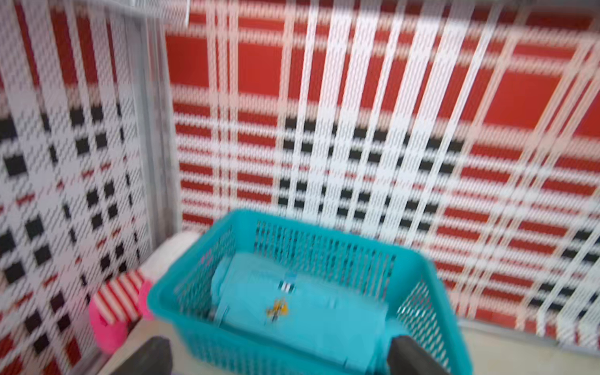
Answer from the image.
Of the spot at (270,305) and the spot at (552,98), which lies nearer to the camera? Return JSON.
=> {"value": "spot at (270,305)"}
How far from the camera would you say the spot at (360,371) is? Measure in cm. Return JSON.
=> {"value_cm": 30.0}
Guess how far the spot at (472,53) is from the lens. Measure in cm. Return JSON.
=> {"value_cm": 37.2}
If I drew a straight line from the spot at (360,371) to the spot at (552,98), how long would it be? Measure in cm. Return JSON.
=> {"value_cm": 40.7}
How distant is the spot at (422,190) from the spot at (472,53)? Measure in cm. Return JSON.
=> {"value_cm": 18.6}
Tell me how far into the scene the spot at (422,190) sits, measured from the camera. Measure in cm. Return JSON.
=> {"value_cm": 45.0}
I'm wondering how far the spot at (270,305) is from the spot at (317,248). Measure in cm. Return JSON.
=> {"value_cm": 17.3}
